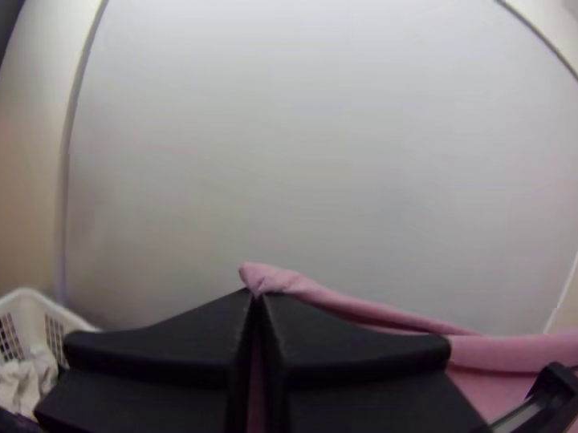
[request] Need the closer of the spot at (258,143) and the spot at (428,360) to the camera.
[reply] the spot at (428,360)
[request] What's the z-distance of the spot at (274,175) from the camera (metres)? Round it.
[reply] about 0.64m
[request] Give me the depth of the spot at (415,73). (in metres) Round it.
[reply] about 0.58m
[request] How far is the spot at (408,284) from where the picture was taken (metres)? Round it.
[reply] about 0.69m
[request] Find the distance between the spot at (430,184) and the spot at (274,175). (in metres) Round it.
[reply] about 0.40m
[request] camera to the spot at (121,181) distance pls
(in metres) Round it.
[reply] about 0.64m
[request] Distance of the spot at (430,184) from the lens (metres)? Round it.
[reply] about 0.64m
